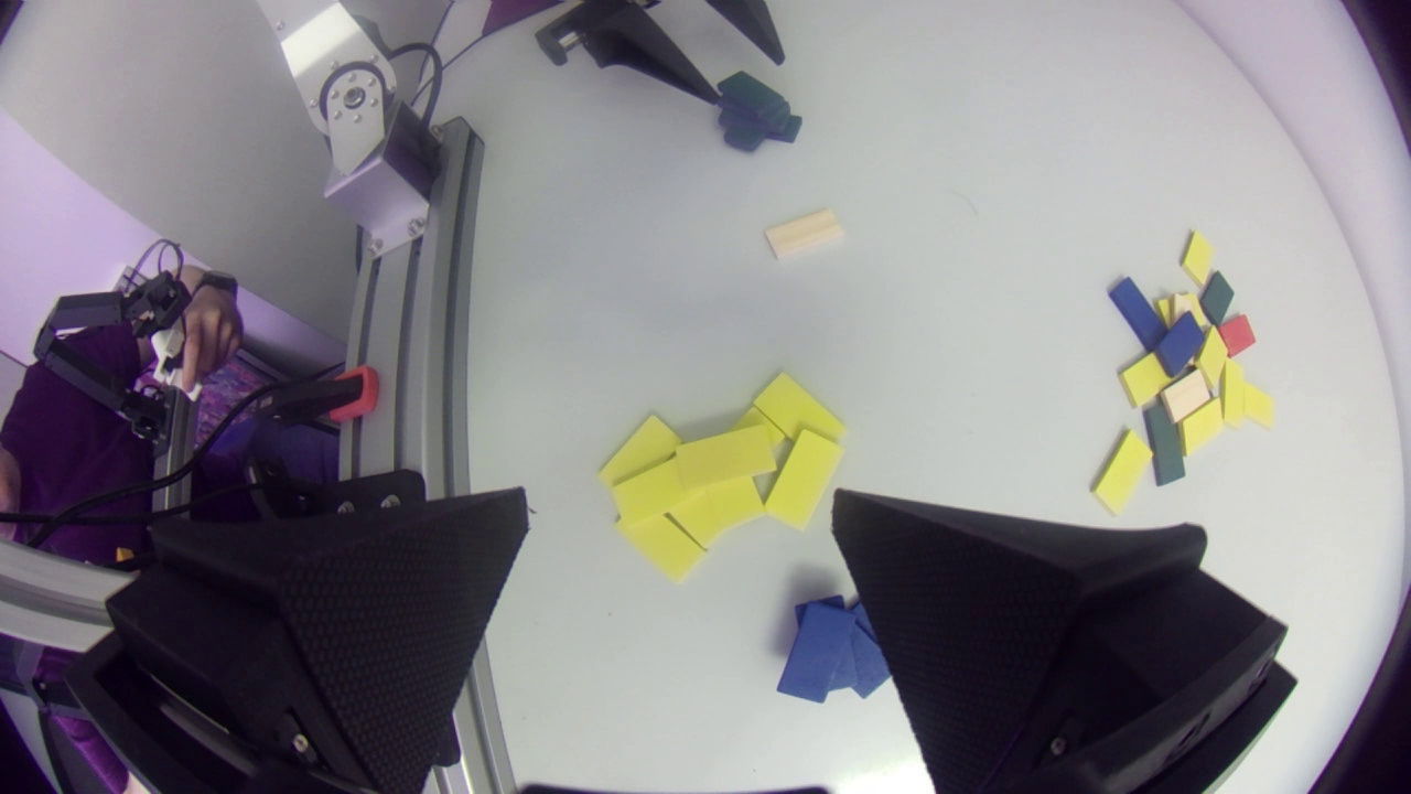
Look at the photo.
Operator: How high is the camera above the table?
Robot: 0.236 m
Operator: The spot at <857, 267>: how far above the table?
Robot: 0.000 m
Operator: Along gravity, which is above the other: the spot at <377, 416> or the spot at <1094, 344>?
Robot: The spot at <377, 416>
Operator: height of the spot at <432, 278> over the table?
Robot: 0.039 m
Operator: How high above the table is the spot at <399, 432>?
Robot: 0.036 m
